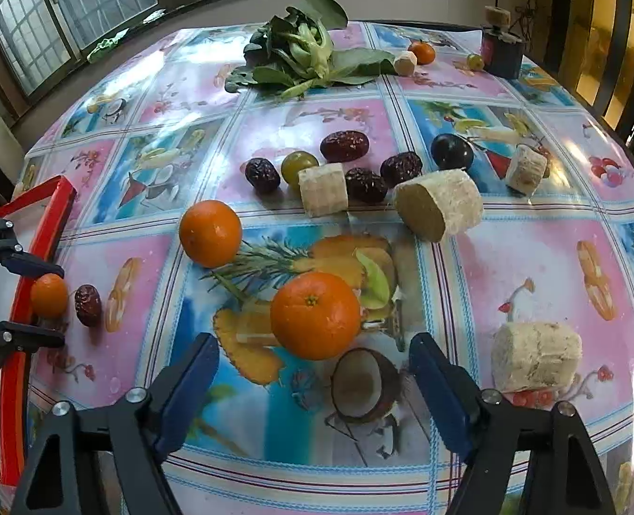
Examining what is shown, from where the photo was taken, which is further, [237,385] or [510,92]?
[510,92]

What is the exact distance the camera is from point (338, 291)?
0.343ft

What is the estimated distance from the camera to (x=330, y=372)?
11.4 cm

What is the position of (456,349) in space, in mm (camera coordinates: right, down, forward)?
(60, 39, 109)

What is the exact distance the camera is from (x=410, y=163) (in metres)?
0.150

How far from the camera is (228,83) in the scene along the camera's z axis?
10.83 inches

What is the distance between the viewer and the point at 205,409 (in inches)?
4.34

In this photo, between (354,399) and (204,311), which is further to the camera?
(204,311)

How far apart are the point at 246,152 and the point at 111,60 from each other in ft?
4.391

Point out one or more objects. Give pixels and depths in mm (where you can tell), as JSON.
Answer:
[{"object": "larger orange", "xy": [314, 314], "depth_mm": 99}, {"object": "green fruit", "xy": [299, 165], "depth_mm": 155}, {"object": "red tray", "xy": [23, 281]}, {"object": "dark jar", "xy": [500, 48], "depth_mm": 212}, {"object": "dark plum", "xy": [452, 150], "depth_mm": 148}]

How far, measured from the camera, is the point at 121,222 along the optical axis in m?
0.186

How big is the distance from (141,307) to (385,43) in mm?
401

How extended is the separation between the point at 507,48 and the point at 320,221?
0.307 m

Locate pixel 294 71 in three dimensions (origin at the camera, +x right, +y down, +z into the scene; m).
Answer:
(-0.024, -0.202, 0.268)

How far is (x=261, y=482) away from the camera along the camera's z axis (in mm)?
90

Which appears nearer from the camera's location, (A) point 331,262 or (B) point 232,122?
(A) point 331,262

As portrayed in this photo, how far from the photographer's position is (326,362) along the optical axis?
0.382 ft

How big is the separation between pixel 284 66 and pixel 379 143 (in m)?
0.180
